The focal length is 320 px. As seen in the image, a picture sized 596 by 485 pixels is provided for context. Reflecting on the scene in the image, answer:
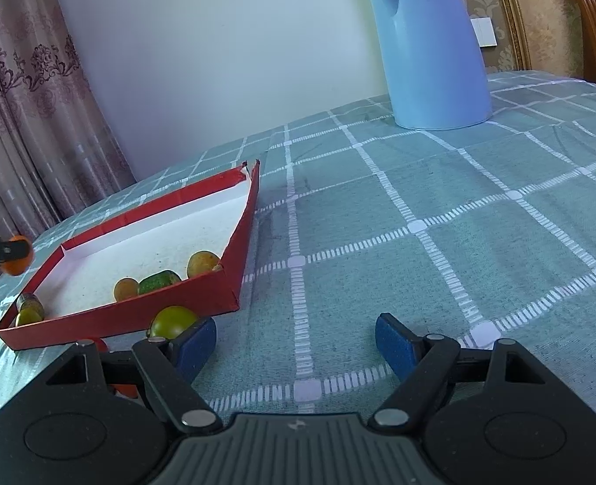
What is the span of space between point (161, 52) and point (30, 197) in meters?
0.701

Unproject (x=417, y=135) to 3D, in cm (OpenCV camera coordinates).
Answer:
(14.7, -13.2, 37.2)

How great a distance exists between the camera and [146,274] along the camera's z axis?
0.292 m

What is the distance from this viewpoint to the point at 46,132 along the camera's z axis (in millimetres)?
893

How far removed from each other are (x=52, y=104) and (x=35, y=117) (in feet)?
0.543

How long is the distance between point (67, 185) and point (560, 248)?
52.56 inches

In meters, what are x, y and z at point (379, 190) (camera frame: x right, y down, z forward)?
(0.072, -0.046, 0.282)

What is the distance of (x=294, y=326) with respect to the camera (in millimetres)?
182

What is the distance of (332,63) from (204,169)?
0.660 m

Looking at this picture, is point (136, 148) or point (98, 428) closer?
point (98, 428)

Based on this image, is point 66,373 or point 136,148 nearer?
point 66,373

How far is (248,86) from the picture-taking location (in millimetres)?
1041

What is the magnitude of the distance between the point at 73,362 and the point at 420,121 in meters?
0.427

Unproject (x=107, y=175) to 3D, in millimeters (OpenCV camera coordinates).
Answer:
(-825, -289, 1235)

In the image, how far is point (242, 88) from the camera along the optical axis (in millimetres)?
1047

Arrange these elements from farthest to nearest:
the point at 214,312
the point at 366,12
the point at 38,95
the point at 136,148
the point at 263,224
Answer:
the point at 136,148, the point at 38,95, the point at 366,12, the point at 263,224, the point at 214,312

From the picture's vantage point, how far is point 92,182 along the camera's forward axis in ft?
3.832

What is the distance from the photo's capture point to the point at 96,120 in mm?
1162

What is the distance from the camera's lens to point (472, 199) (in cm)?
22.4

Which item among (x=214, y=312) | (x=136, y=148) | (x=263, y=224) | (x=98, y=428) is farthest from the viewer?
(x=136, y=148)

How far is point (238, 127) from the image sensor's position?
1137mm

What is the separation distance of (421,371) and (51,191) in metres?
1.289

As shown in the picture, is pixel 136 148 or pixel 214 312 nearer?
pixel 214 312
